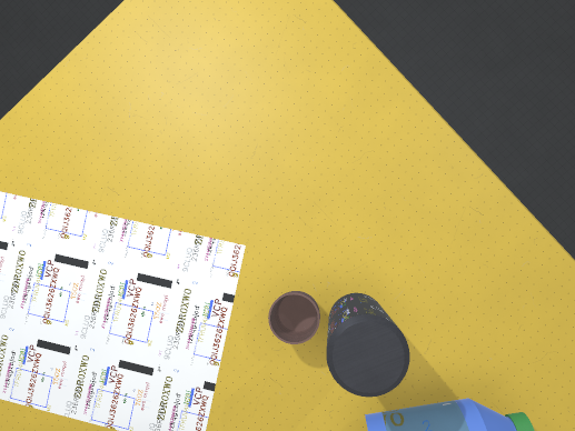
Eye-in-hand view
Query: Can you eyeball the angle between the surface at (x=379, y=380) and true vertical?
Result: 90 degrees.
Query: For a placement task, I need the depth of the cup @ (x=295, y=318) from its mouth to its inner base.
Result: 3 centimetres.
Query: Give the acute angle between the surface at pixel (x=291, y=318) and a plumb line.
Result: 90 degrees.
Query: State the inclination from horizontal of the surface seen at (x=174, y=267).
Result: 0 degrees.
